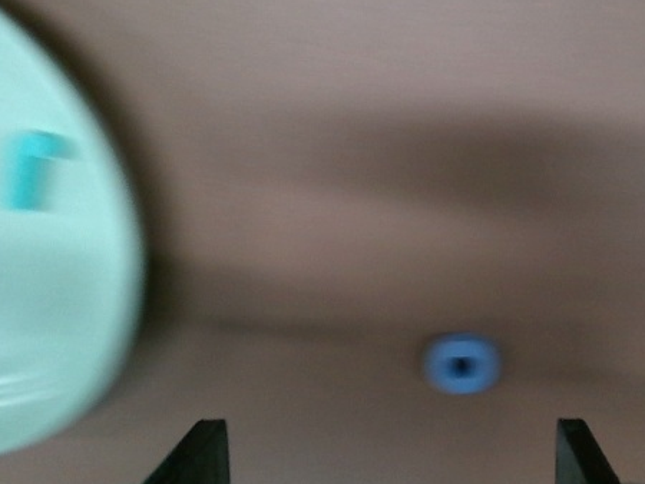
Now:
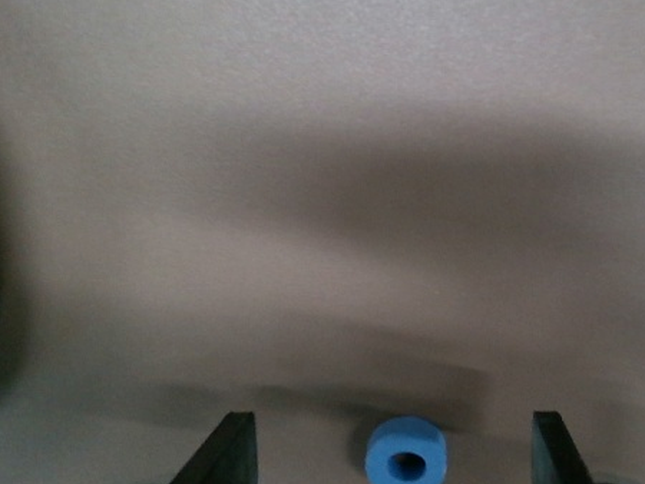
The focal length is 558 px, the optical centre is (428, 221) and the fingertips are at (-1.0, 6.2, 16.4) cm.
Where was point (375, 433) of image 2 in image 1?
[434, 345]
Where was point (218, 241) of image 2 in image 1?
[318, 204]
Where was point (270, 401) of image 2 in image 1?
[354, 324]
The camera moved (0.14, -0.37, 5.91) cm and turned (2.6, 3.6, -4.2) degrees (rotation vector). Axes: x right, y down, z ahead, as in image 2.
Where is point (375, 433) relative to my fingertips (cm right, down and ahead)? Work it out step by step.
Same point in image 1: (434, 345)
Lens distortion: small
Without the rotation = (434, 345) rotated by (-2.6, -3.6, 4.2) degrees = (389, 371)
Parallax in y = 371 - 433 = -62 px
Pixels from centre = 371 - 221 = 150 px
Depth = (focal length × move down - pixels from centre × move ahead) / parallax = (558 × (-0.37) - 150 × 5.91) / (-62) = (-206.46 - 886.5) / (-62) = -1092.96 / (-62) = 17.6 cm
Right of the camera = (x - centre x) × depth / focal length = (375 - 428) × 17.6 / 558 = -1.7 cm
Down from the camera = (y - centre y) × depth / focal length = (433 - 221) × 17.6 / 558 = 6.7 cm
Offset = (right, down, depth) - fingertips = (-1.7, 6.7, 17.6) - (-1.0, 6.2, 16.4) = (-0.7, 0.5, 1.2) cm
If I closed now, would that point be between the fingertips? maybe
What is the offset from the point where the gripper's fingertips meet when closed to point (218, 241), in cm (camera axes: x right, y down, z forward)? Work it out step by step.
Same point in image 1: (318, 204)
Lens distortion: small
Without the rotation = (318, 204) rotated by (-2.6, -3.6, 4.2) degrees = (282, 220)
Parallax in x = 282 - 218 = 64 px
Pixels from centre = 282 - 428 = -146 px
Depth = (focal length × move right - pixels from centre × move ahead) / parallax = (558 × 0.14 - (-146) × 5.91) / 64 = (78.12 - (-862.86)) / 64 = 940.98 / 64 = 14.7 cm
Right of the camera = (x - centre x) × depth / focal length = (218 - 428) × 14.7 / 558 = -5.5 cm
Down from the camera = (y - centre y) × depth / focal length = (241 - 221) × 14.7 / 558 = 0.5 cm
Offset = (right, down, depth) - fingertips = (-5.5, 0.5, 14.7) - (-1.0, 6.2, 16.4) = (-4.5, -5.7, -1.7) cm
If I closed now, would that point be between the fingertips? no
